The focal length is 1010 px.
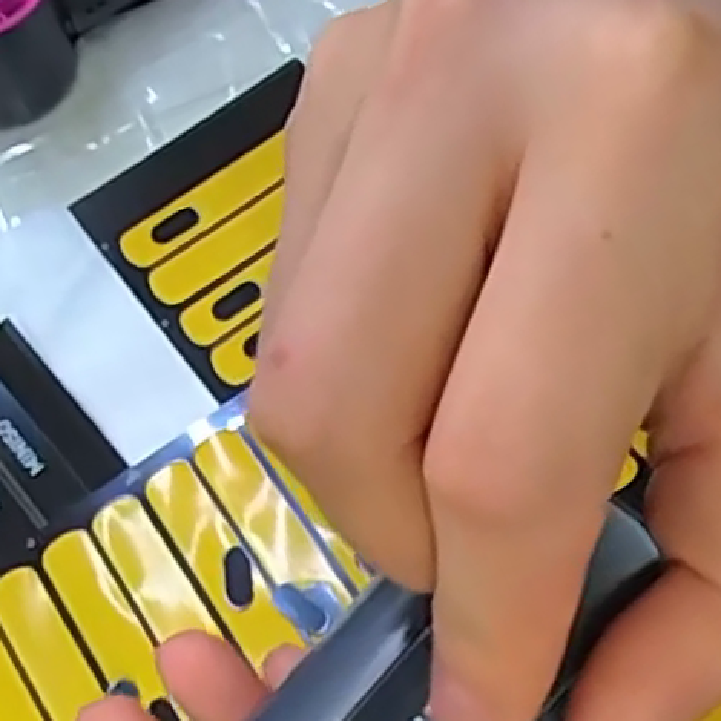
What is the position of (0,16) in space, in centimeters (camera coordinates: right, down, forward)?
(-12.5, -12.0, 34.9)

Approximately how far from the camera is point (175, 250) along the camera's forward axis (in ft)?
1.20

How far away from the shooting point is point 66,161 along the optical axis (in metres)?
0.39

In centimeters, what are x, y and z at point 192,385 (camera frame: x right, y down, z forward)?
(-5.8, 0.9, 34.8)

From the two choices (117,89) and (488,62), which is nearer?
(488,62)

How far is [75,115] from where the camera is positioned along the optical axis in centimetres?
39.2

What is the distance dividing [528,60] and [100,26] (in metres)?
0.34

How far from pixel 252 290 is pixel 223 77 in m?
0.09

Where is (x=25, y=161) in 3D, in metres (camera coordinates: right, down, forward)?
(-0.130, -0.077, 0.390)

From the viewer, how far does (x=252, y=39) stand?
403 millimetres

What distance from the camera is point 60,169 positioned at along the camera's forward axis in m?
0.39

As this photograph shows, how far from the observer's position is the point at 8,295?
1.240 feet

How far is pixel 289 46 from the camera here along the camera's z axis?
40.0 centimetres

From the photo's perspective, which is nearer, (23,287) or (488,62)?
(488,62)

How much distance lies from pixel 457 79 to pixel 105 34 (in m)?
0.34

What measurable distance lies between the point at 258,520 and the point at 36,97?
8.32 inches

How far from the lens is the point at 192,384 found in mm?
349

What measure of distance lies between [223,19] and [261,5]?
0.02m

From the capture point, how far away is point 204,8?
41.0 centimetres
